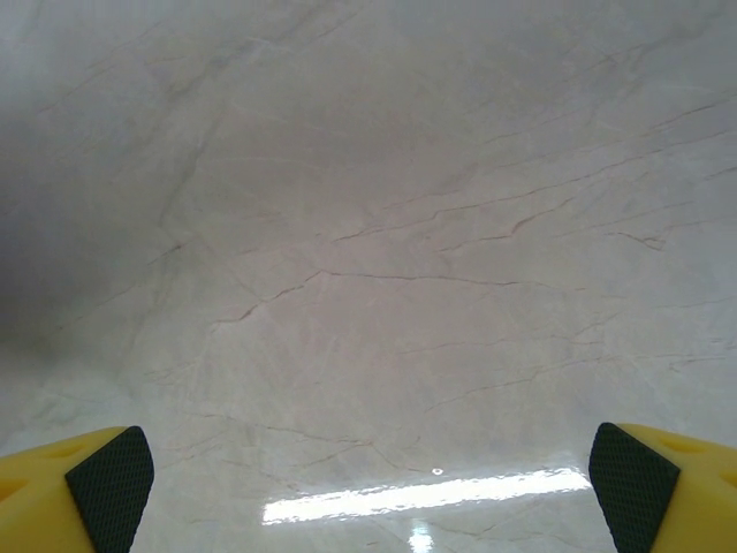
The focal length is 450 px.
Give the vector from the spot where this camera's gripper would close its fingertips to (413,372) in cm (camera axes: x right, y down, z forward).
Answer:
(2.2, 0.9, 11.8)

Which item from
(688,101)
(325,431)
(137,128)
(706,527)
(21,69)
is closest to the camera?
(706,527)

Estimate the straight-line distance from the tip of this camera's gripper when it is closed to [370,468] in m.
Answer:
0.137

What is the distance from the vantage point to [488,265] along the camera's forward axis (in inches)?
7.87

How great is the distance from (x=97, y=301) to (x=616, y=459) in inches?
10.55

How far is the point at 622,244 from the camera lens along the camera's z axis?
185 millimetres

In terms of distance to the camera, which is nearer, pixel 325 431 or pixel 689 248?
pixel 689 248

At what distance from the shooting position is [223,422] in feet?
0.785

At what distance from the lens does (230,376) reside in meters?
0.237

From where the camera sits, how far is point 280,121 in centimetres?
22.5

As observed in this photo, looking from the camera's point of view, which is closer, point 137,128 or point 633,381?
point 633,381

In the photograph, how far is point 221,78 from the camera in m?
0.233

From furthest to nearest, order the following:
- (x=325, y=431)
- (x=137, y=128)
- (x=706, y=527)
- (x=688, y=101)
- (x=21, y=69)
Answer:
(x=21, y=69) → (x=137, y=128) → (x=325, y=431) → (x=688, y=101) → (x=706, y=527)

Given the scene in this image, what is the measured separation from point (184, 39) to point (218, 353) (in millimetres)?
167

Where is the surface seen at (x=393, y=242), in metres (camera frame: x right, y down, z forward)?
(0.014, -0.017, 0.211)

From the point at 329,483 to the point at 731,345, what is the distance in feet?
0.605

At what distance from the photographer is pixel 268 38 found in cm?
22.5

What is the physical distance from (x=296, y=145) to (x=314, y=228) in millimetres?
42

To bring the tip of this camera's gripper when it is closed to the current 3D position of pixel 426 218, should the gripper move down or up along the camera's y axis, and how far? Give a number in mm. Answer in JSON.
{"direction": "up", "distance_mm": 62}

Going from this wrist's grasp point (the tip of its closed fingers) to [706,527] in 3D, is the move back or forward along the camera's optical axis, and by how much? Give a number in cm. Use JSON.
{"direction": "back", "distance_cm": 2.9}

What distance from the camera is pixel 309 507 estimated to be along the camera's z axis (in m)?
0.227

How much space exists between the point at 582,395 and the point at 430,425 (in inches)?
2.65

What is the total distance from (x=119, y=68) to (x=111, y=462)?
0.244 m

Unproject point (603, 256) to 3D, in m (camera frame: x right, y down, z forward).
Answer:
(0.100, -0.009, 0.187)

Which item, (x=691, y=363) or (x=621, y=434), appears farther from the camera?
(x=691, y=363)

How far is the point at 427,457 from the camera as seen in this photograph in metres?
0.210

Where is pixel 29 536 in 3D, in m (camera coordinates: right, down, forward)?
(-0.047, 0.036, 0.063)
